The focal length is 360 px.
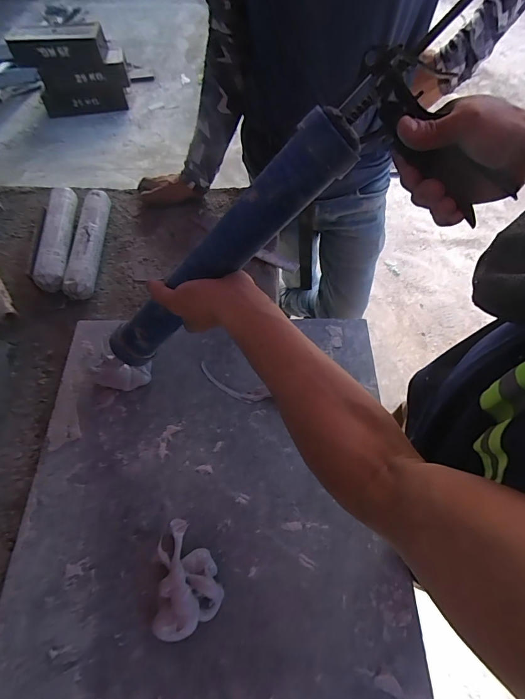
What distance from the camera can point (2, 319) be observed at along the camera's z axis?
0.613 m

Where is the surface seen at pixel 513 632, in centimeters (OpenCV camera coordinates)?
(10.6, 12.0, 15.2)

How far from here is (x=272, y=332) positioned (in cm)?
35.3

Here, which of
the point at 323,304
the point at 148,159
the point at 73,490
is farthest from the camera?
the point at 148,159

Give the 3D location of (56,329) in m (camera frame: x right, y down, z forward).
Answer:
(-0.359, -0.034, 0.623)

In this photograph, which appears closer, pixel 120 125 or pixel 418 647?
pixel 418 647

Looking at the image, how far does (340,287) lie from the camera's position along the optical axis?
963 mm

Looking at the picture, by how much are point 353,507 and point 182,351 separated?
38.3 cm

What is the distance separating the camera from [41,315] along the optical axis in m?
0.639

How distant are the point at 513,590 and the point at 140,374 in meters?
0.505

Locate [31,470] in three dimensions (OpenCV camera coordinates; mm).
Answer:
(-330, 172, 511)

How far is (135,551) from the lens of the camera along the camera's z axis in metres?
0.447

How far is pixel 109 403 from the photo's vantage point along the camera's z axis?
0.539 metres

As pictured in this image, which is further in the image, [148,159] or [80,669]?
[148,159]

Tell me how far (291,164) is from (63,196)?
0.619 metres

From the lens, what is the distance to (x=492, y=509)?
184 millimetres

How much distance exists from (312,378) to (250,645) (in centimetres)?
32.0

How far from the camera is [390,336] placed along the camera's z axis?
1486 mm

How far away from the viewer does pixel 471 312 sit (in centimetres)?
150.3

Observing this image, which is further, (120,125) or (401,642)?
(120,125)

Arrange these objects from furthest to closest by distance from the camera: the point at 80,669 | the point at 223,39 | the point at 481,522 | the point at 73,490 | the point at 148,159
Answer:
the point at 148,159 > the point at 223,39 > the point at 73,490 > the point at 80,669 > the point at 481,522

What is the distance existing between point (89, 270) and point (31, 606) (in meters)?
0.502

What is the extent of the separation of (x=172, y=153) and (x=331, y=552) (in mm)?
2292
